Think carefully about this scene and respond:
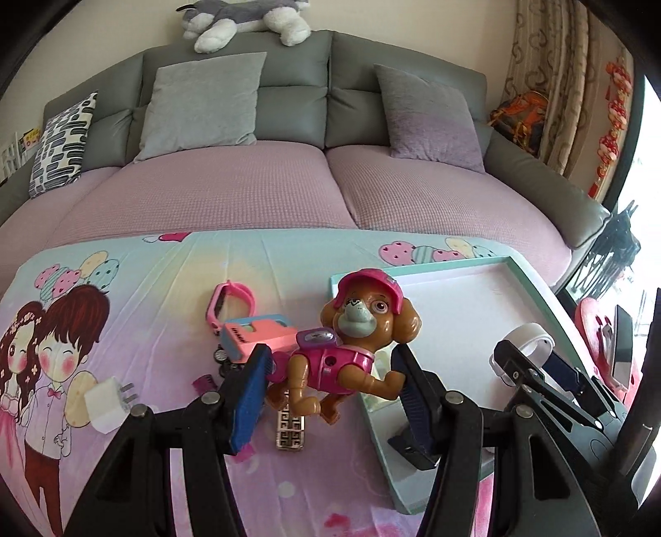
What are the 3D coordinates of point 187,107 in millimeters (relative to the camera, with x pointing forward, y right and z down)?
(534, -424, -530)

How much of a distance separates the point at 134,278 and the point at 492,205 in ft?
2.533

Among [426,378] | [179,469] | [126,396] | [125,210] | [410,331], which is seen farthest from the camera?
[125,210]

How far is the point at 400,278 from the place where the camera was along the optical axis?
0.945 ft

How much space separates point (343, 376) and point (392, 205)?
44.5 centimetres

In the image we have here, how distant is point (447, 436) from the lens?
0.205 feet

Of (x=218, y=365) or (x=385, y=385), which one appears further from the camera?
(x=218, y=365)

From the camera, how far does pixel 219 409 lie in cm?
7.2

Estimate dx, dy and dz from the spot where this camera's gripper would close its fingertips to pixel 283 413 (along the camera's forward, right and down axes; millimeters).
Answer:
(47, -36, 65)

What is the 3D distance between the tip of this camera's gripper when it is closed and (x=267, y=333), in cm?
9.0

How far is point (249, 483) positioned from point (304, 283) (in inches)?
8.41

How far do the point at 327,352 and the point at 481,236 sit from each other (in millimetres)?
517

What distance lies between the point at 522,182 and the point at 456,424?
1.078 m

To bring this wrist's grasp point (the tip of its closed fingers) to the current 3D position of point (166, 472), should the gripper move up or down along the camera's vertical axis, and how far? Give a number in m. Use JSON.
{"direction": "down", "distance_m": 0.026}

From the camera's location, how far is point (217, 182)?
456 mm

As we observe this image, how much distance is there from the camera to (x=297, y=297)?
27.4 centimetres

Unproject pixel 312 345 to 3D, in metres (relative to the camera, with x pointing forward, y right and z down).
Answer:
(0.103, -0.007, 0.025)

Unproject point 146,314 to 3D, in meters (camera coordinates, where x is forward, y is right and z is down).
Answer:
(0.227, -0.203, 0.033)

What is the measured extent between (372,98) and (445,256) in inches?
29.02

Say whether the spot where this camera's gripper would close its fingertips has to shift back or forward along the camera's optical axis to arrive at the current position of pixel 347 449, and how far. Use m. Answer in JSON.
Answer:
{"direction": "forward", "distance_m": 0.041}

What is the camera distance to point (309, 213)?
16.85 inches

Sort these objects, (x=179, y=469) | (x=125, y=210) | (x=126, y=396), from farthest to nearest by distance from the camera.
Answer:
(x=125, y=210), (x=126, y=396), (x=179, y=469)

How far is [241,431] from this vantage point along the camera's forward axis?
7.1 centimetres

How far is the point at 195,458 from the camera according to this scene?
0.161 feet

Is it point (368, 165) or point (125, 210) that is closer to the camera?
point (125, 210)

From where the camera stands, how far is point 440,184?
0.567 meters

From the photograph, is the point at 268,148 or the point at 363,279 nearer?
the point at 363,279
